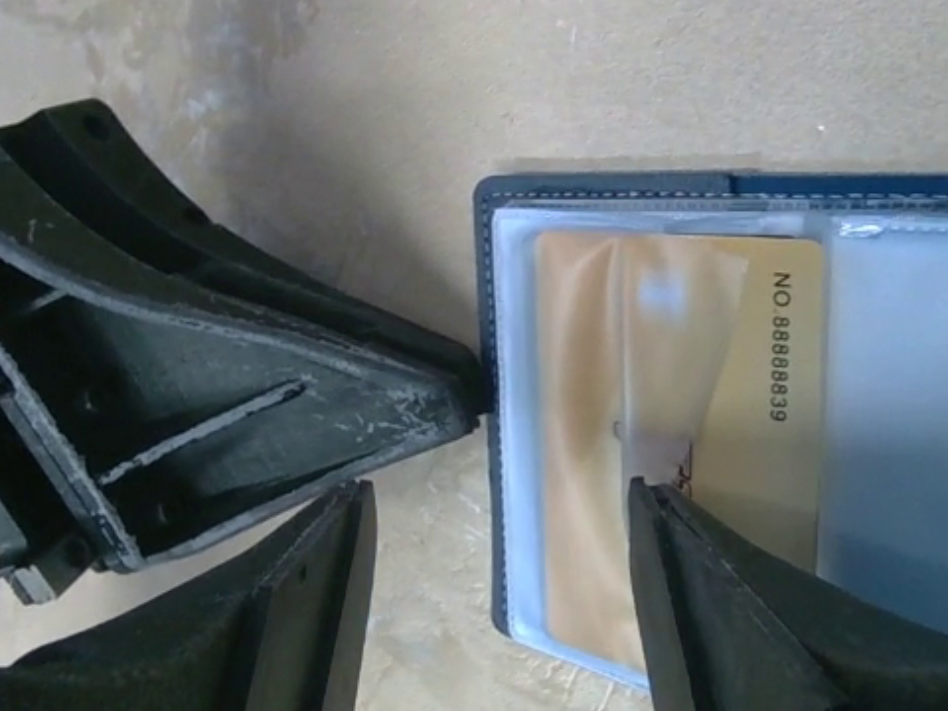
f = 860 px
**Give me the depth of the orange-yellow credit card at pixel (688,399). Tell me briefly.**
The orange-yellow credit card at pixel (688,399) sits about 15.8 cm away.

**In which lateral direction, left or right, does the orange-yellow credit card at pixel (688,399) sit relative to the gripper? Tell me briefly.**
It's right for the orange-yellow credit card at pixel (688,399).

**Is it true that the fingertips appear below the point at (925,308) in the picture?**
Yes.

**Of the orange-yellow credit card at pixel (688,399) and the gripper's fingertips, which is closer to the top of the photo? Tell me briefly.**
The orange-yellow credit card at pixel (688,399) is closer to the top edge than the gripper's fingertips.

